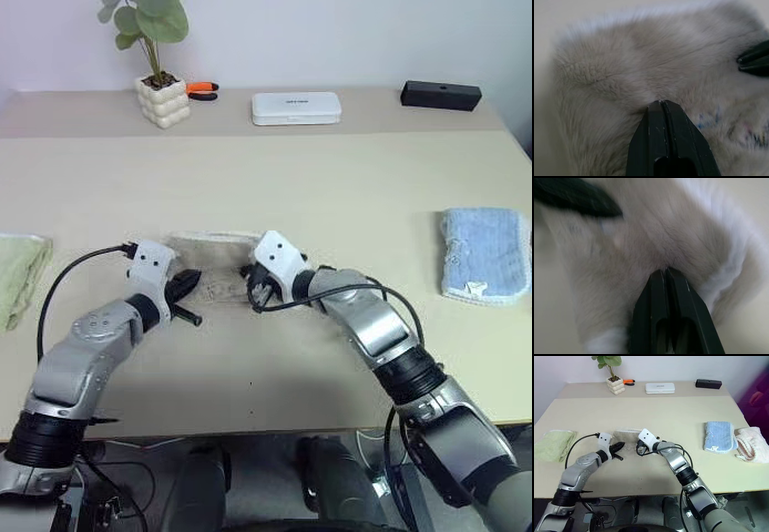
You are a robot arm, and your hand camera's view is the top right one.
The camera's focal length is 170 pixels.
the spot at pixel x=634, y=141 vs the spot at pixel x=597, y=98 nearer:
the spot at pixel x=634, y=141
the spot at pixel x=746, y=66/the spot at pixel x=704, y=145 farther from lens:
the spot at pixel x=746, y=66
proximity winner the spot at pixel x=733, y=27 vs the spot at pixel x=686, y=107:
the spot at pixel x=686, y=107
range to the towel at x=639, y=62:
9.9 cm
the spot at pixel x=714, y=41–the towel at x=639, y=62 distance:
6.1 cm
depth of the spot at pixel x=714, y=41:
12.3 cm
